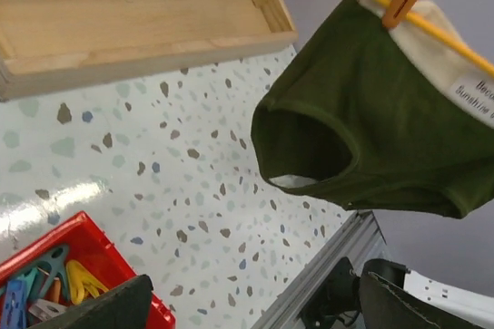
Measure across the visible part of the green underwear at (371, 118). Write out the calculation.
Physical span ~ 23.6 cm
Edge pixels: (289, 65), (493, 197)
Span in the image = sqrt((493 - 289)**2 + (197 - 65)**2) = 243 px
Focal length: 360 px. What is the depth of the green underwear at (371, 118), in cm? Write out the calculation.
Distance from the camera = focal length * physical span / span in the image = 360 * 23.6 / 243 = 35.0 cm
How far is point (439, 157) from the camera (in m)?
0.343
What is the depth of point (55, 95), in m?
0.402
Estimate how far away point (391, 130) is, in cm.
32.7
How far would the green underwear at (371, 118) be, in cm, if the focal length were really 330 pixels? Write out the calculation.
Distance from the camera = focal length * physical span / span in the image = 330 * 23.6 / 243 = 32.0 cm
